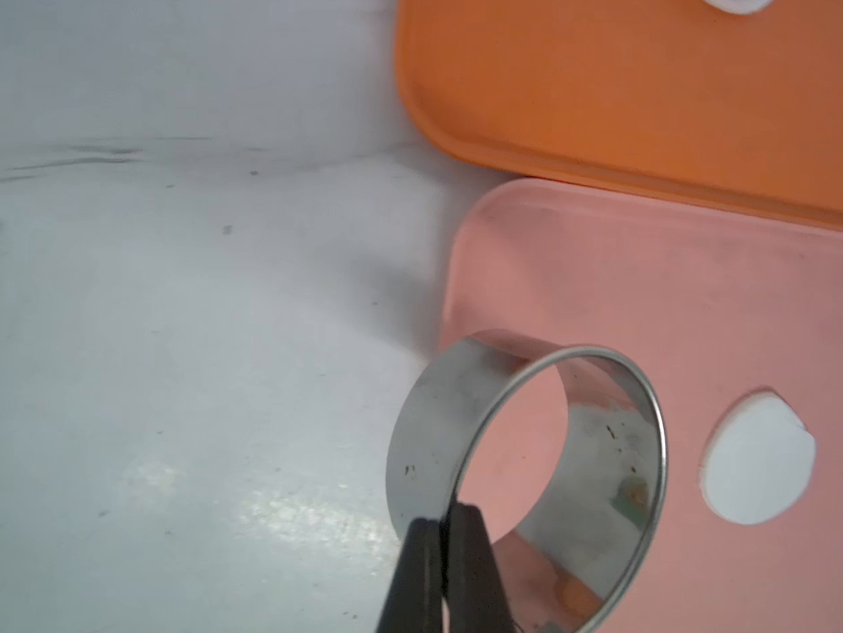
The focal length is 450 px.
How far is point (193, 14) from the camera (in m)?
0.158
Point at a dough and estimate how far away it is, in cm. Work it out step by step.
Location: (757, 465)
Edge pixels: (719, 514), (795, 413)
Size in pixels = √((795 − 719)² + (514 − 413)²) = 126 px
True size ≈ 6.5 cm
Depth = focal length × true size ÷ size in pixels = 450 × 6.5 ÷ 126 = 23.2 cm
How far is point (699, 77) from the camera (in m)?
0.209
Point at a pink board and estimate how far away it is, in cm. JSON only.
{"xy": [735, 302], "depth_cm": 22.7}
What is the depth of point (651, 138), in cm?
20.6
